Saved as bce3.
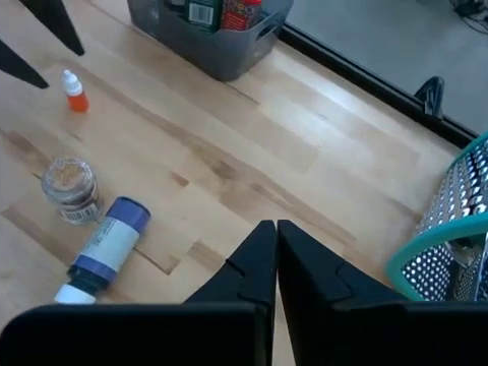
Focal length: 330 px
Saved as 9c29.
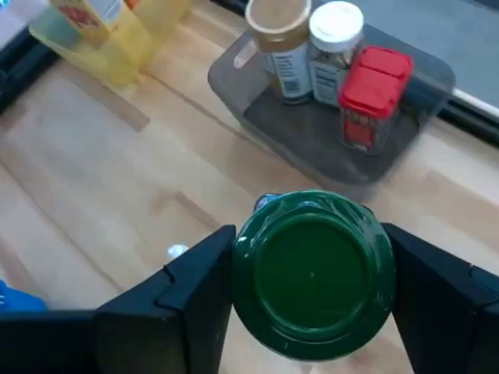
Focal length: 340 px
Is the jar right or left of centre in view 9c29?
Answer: right
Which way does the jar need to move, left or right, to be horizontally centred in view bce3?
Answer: right
